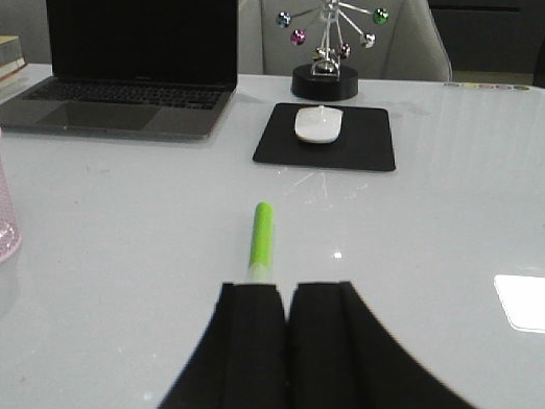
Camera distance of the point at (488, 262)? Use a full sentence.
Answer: The point at (488, 262) sits 0.429 m from the camera.
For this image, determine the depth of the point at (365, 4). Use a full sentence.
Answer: The distance between the lens and the point at (365, 4) is 0.996 m.
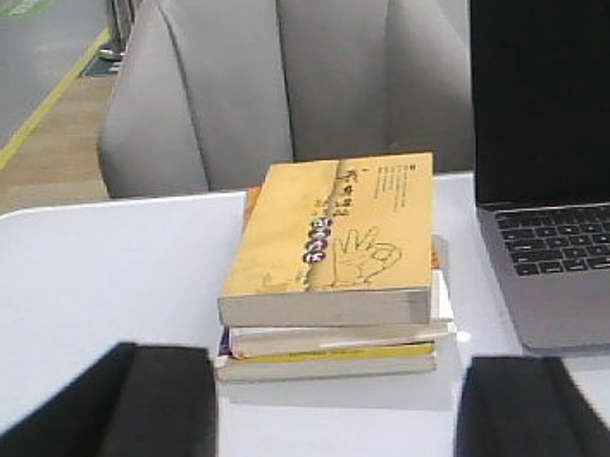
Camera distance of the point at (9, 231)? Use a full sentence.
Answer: The point at (9, 231) sits 0.826 m from the camera.
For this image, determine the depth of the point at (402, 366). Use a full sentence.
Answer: The distance between the lens and the point at (402, 366) is 0.579 m.
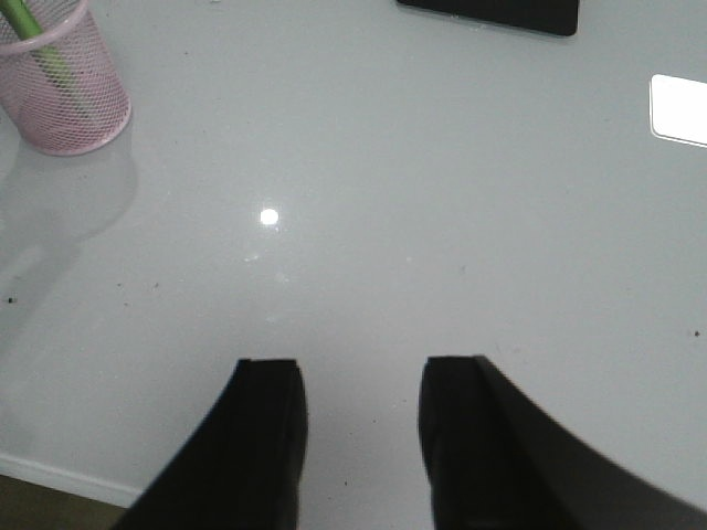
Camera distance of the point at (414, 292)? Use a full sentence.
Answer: The point at (414, 292) sits 0.356 m from the camera.
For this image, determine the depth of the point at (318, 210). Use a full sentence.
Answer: The distance between the lens and the point at (318, 210) is 0.385 m.
